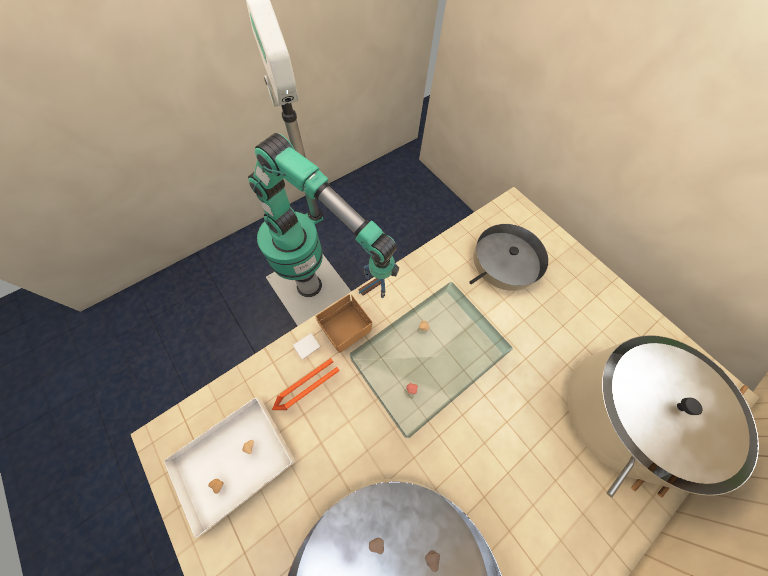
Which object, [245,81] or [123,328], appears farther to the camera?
[123,328]

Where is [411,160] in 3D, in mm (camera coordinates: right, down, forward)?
(310, -1437, 3460)

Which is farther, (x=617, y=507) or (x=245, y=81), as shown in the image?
(x=245, y=81)

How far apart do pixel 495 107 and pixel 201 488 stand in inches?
117.15

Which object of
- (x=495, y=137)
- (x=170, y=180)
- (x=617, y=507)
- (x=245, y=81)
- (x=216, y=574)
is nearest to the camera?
(x=216, y=574)

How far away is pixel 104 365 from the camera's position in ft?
7.938

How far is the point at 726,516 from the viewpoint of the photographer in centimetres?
124.5

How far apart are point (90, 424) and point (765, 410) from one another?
4.148 m

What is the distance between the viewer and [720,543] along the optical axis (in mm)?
1176

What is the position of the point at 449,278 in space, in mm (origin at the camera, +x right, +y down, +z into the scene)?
(403, -58, 1889)

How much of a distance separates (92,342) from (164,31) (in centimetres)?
233.2

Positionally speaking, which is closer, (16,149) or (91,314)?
(16,149)

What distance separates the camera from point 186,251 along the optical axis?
2800 mm

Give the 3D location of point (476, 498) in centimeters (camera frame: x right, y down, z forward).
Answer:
(42.6, 97.0, 141.4)

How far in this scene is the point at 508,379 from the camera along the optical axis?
1645 mm

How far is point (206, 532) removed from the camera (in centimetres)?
132.9

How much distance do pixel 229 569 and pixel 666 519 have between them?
194.4 cm

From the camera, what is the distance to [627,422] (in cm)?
128.8

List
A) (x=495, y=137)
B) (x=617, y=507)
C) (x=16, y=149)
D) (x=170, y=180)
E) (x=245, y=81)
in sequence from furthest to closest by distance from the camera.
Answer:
(x=495, y=137)
(x=170, y=180)
(x=245, y=81)
(x=16, y=149)
(x=617, y=507)

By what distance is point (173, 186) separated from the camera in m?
2.278

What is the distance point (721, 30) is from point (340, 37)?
6.839ft

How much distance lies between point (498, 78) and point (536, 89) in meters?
0.315

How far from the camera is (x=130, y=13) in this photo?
150.6 centimetres
